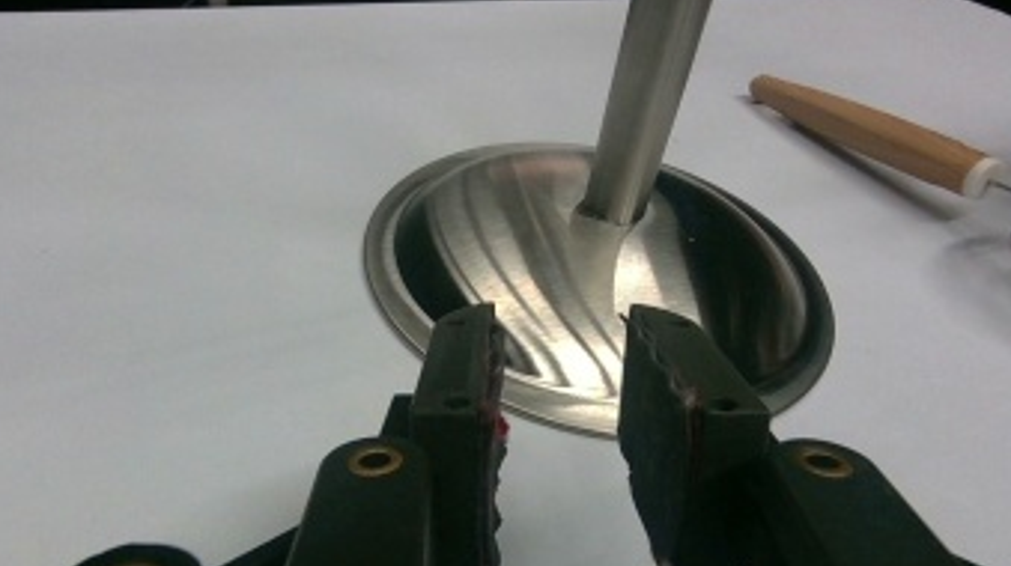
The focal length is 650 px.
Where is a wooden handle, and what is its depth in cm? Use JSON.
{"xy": [920, 153], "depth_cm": 25.2}
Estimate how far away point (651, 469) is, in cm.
8.9
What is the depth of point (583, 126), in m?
0.28
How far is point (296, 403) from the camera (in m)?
0.15
